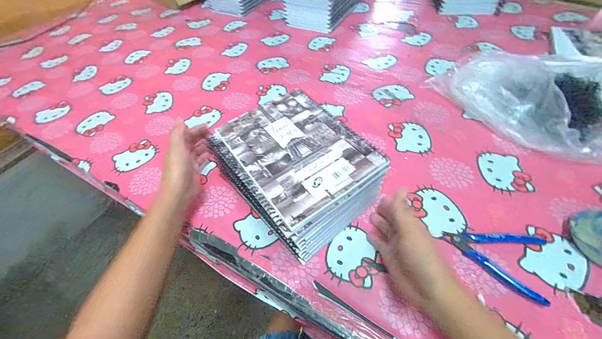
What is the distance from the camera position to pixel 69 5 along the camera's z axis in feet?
3.646

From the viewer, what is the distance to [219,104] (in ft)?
1.969

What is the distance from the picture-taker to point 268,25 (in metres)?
0.831

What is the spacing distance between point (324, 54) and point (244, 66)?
22.1 centimetres

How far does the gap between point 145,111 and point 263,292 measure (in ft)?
1.621

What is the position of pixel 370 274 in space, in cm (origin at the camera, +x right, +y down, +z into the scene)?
(9.3, 14.0, 34.2)

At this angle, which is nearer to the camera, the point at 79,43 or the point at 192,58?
the point at 192,58

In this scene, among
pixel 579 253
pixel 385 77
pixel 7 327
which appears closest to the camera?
pixel 579 253

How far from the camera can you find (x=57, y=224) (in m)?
1.252

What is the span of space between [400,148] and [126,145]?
55.1 cm

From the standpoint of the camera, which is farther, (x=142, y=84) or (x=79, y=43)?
(x=79, y=43)

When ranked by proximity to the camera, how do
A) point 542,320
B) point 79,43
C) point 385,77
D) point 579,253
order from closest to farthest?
point 542,320 → point 579,253 → point 385,77 → point 79,43

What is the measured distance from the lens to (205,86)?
2.123 feet

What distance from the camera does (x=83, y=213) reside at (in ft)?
4.376

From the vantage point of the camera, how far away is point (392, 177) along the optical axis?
1.422ft

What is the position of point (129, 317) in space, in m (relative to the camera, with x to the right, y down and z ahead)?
(-0.199, 0.171, 0.297)

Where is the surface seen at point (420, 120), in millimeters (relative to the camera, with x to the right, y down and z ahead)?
(240, -99, 515)

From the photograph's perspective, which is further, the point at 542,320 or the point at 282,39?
the point at 282,39

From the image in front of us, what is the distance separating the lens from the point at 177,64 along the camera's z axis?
2.371 ft

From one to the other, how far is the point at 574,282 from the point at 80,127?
2.977 feet

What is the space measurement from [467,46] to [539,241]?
0.536 metres

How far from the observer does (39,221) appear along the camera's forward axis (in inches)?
47.15

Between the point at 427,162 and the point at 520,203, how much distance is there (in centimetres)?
14.2
